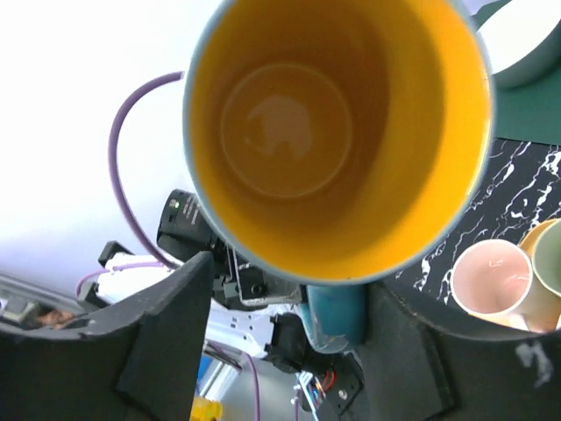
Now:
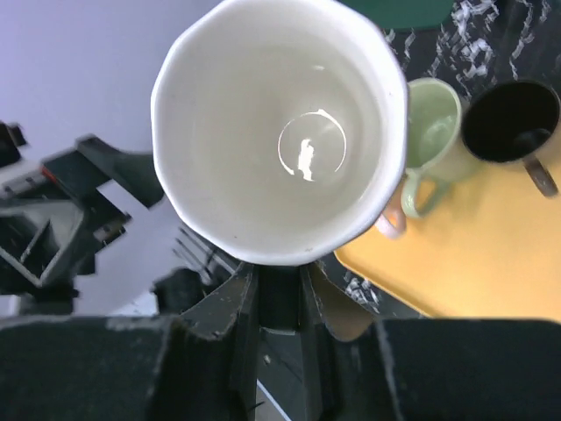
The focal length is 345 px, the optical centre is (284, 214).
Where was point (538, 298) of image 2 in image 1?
out of view
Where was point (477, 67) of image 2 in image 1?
out of view
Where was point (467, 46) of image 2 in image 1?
out of view
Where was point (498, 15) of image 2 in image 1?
out of view
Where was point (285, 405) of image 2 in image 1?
out of view
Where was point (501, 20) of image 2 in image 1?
out of view
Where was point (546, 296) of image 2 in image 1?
out of view
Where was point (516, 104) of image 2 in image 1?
out of view
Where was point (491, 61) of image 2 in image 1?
out of view
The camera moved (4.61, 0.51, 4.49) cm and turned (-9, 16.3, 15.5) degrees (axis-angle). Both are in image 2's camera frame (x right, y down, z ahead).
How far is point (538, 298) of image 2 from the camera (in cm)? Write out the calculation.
Match in image 1: out of view, so can't triangulate
Depth ≈ 29.9 cm
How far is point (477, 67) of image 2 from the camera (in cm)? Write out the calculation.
Match in image 1: out of view, so can't triangulate
Depth ≈ 37.1 cm
